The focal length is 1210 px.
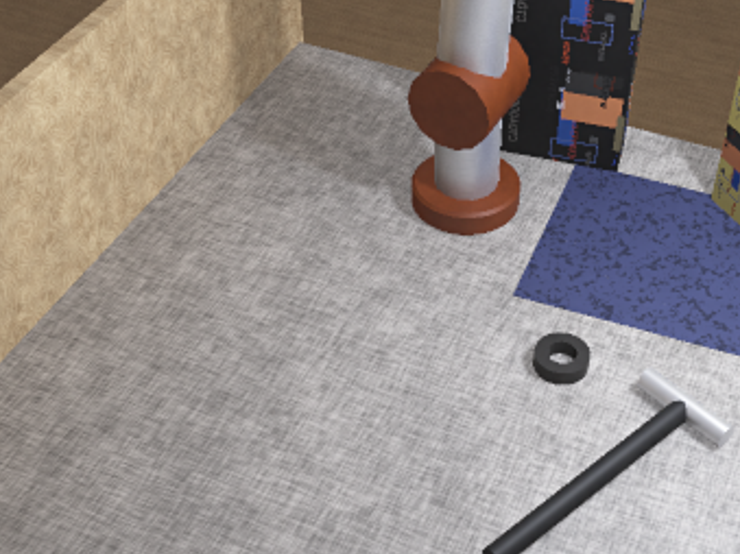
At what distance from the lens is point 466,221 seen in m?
1.45

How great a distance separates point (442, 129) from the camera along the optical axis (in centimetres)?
138.4

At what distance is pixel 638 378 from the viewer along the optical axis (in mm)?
1291

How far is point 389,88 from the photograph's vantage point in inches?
66.81

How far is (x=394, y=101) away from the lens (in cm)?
167.4

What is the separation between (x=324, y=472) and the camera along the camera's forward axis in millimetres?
1212

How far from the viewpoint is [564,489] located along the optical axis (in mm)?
1157

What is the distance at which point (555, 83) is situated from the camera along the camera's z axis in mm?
1492

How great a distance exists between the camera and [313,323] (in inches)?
53.74
